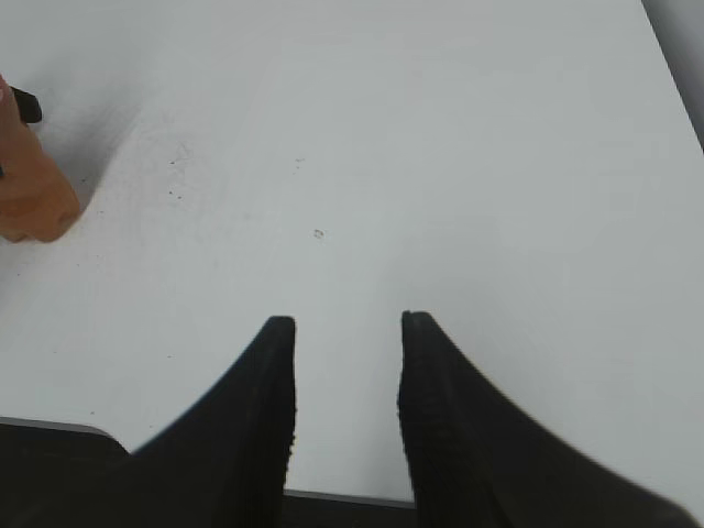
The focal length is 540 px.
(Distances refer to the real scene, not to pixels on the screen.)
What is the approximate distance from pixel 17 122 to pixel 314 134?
0.748 ft

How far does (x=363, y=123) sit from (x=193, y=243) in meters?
0.190

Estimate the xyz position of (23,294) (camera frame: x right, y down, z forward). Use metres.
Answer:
(-0.239, 0.036, 0.394)

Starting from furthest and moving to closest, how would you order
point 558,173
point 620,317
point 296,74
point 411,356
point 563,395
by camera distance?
point 296,74, point 558,173, point 620,317, point 563,395, point 411,356

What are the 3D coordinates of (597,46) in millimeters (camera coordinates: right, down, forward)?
(249, -202, 558)

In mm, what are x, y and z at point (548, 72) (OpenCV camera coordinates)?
(191, -169, 535)

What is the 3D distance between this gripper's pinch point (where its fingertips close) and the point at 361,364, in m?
0.241

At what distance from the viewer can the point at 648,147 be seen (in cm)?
46.9

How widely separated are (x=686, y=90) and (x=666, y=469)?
0.394 m

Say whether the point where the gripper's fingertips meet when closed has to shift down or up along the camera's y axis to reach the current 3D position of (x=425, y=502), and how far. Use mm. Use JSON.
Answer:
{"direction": "down", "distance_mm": 21}

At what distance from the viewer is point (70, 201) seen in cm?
42.7

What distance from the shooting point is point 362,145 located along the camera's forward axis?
0.480 metres

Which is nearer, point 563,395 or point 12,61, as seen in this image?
point 563,395

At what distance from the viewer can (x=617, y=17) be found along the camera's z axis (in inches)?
23.15

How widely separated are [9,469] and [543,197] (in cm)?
41.6

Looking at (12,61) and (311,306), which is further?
(12,61)

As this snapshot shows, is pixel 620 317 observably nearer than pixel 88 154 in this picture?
Yes

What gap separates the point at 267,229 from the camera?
1.396 ft

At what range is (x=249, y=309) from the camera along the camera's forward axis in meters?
0.382

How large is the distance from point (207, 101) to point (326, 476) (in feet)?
1.191

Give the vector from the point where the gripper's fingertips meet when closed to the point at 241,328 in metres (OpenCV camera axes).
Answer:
(-0.077, 0.033, 0.252)

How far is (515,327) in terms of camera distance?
37.0 cm

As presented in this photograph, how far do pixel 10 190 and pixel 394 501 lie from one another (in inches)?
12.72

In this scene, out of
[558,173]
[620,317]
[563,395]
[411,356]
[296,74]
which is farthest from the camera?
[296,74]

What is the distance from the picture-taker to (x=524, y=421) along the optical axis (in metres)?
0.078

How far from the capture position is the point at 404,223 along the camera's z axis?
42.6 cm

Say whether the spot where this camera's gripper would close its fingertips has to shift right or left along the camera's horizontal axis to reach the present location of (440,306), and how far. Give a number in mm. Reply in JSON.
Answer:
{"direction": "right", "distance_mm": 62}
